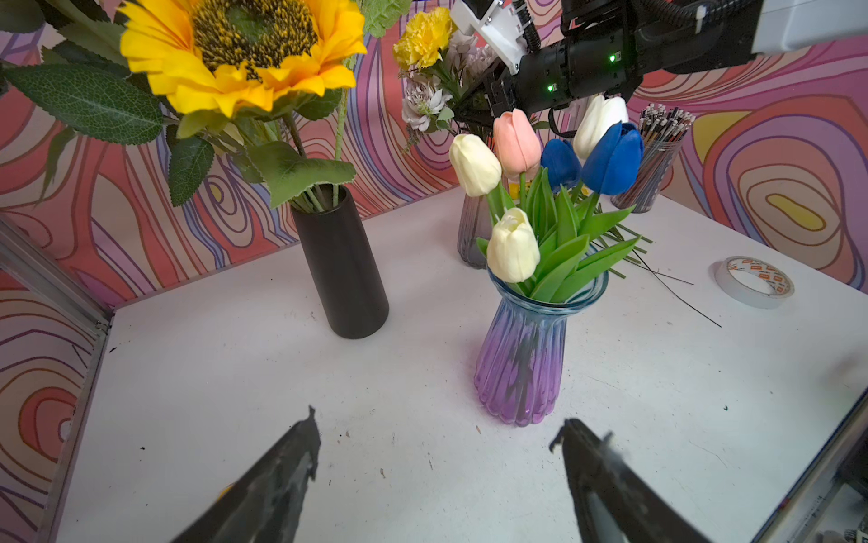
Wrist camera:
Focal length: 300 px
After applying np.flipud to the image, which would appear lower, the purple vase at (520,363) or the black vase at (336,245)? the black vase
Measuring the gap starting at the gripper and ending at the purple vase at (520,363), which direction would the ruler point, from the camera's view, left or right? right
Suppose the frame were flipped horizontally; would the black vase at (336,245) then be leftward of the purple vase at (520,363)? no
